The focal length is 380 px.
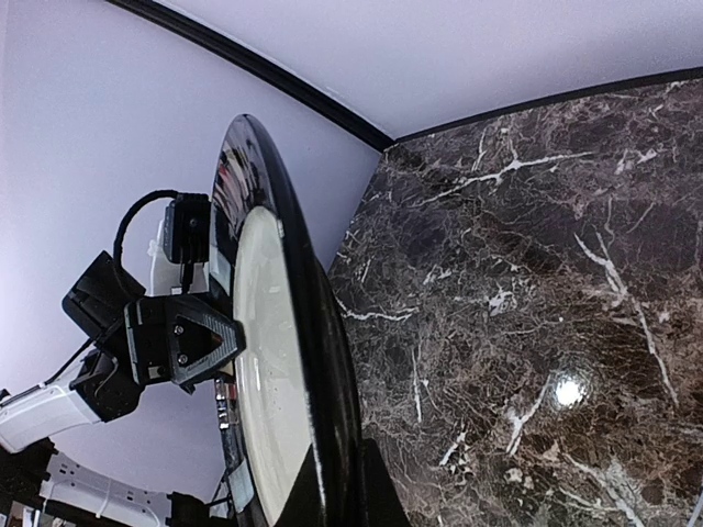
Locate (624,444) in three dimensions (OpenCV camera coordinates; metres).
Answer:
(0.185, 0.117, 0.178)

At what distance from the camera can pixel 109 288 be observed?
0.292 metres

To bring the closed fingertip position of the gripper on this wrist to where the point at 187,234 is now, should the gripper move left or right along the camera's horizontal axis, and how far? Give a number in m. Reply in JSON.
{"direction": "left", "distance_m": 0.117}

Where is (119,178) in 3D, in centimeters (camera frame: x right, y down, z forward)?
(-38.7, -15.0, 56.6)

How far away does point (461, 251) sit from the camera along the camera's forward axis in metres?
0.407

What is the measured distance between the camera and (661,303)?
0.638 feet

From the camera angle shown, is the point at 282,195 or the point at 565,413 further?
the point at 565,413

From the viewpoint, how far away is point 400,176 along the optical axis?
0.608 m

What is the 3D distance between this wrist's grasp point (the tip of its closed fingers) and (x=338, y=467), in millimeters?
28

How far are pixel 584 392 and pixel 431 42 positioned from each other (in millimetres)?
426

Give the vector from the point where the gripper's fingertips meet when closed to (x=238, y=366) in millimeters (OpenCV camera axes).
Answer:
(-64, 11, 127)

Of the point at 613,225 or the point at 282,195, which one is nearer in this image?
the point at 282,195

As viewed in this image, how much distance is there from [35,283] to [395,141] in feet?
2.456

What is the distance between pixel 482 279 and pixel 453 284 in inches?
1.65

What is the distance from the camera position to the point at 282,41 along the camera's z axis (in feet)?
1.799

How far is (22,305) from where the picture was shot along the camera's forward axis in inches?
19.93

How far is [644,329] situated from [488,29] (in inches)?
13.59

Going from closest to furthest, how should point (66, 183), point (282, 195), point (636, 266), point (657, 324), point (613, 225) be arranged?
point (282, 195) < point (657, 324) < point (636, 266) < point (613, 225) < point (66, 183)

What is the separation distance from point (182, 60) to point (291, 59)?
20.6 cm

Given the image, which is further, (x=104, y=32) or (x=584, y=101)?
(x=104, y=32)

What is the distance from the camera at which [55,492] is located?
345 millimetres

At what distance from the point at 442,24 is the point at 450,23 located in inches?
0.48

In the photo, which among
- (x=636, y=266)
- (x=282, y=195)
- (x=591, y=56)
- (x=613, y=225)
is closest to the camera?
(x=282, y=195)

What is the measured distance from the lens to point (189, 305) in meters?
0.236

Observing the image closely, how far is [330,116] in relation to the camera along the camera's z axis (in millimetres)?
698

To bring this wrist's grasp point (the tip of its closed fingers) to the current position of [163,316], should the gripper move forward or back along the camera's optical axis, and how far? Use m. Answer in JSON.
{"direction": "forward", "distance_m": 0.153}

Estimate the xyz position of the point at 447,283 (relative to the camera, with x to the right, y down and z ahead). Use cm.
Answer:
(11.7, 2.1, 40.4)
